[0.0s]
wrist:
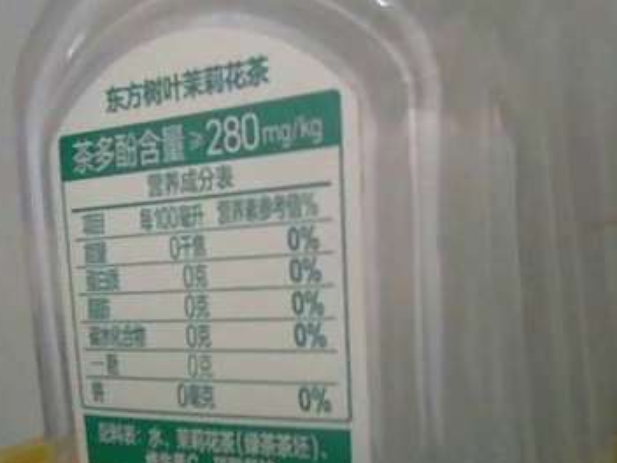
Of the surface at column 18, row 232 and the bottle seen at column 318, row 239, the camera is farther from the surface at column 18, row 232.
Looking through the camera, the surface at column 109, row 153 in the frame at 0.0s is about 0.071 meters away.
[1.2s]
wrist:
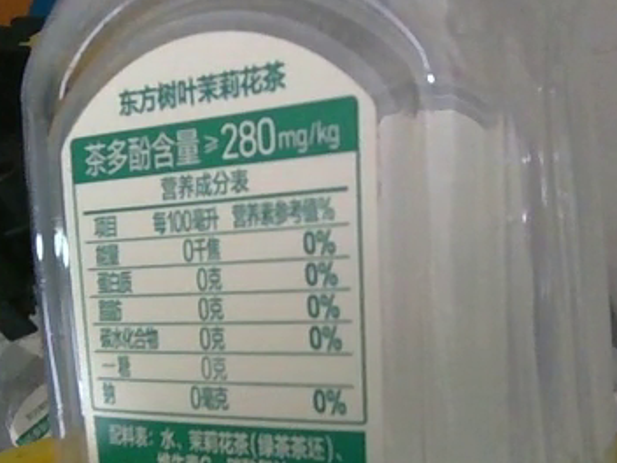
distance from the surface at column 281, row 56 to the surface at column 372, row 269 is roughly 0.021 meters
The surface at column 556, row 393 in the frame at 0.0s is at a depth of 0.098 meters.
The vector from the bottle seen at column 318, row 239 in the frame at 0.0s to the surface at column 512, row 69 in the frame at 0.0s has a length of 0.053 meters.
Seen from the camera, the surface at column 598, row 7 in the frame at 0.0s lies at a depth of 0.094 meters.
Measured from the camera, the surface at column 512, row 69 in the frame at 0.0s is 0.098 meters away.
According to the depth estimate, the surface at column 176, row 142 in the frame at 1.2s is 0.067 meters from the camera.
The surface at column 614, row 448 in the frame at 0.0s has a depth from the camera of 0.084 meters.
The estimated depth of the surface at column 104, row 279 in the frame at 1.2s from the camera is 0.070 meters.
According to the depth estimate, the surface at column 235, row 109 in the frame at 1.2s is 0.064 meters from the camera.
